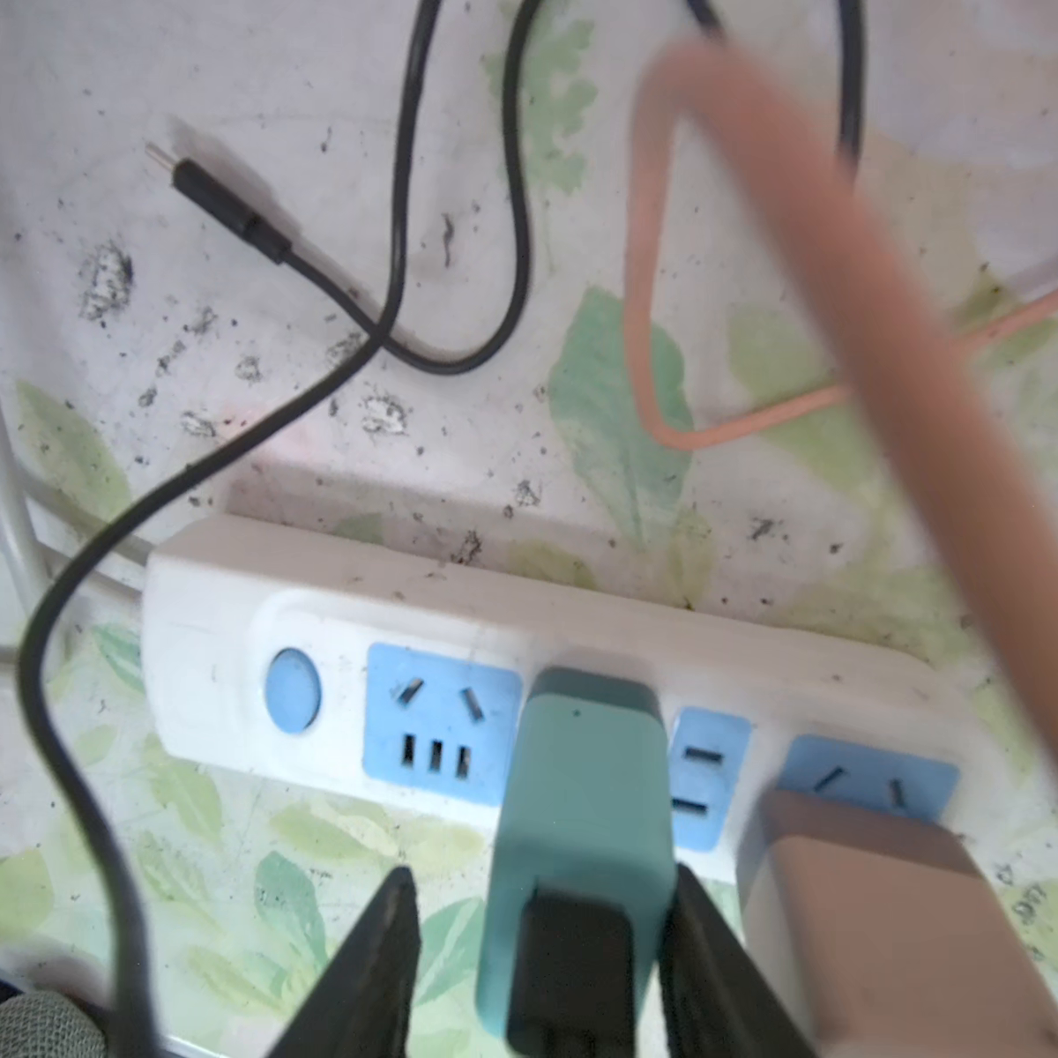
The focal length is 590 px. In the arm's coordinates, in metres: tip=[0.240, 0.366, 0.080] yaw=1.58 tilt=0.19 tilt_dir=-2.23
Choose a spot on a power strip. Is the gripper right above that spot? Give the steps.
Power strip: pixel (219, 622)
Where the gripper would land: (530, 899)
Offset right in the picture ≈ -0.074 m
Offset up in the picture ≈ 0.024 m
Picture right, in the arm's axes = (cos(yaw), sin(yaw)) = (cos(1.58), sin(1.58)) = (-0.009, 1.000)
Picture up, in the arm's axes = (-sin(yaw), cos(yaw)) = (-1.000, -0.009)
Move = offset right * picture right + offset up * picture up = -0.074 * (-0.009, 1.000) + 0.024 * (-1.000, -0.009) = (-0.023, -0.074) m
Target = tip + move = (0.240, 0.366) + (-0.023, -0.074) = (0.217, 0.292) m
Distance to move = sqrt((-0.023)^2 + (-0.074)^2) = 0.077 m
Lined up (within 0.02 m)? 0.077 >= 0.02, so no
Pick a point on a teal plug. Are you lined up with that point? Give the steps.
Teal plug: pixel (578, 778)
Where the gripper would land: (530, 899)
Offset right in the picture ≈ 0.006 m
Offset up in the picture ≈ 0.015 m
Picture right, in the arm's axes = (cos(yaw), sin(yaw)) = (cos(1.58), sin(1.58)) = (-0.009, 1.000)
Picture up, in the arm's axes = (-sin(yaw), cos(yaw)) = (-1.000, -0.009)
Move = offset right * picture right + offset up * picture up = 0.006 * (-0.009, 1.000) + 0.015 * (-1.000, -0.009) = (-0.015, 0.006) m
Target = tip + move = (0.240, 0.366) + (-0.015, 0.006) = (0.225, 0.372) m
Distance to move = sqrt((-0.015)^2 + 0.006^2) = 0.016 m
Lined up (within 0.02 m)? 0.016 < 0.02, so yes
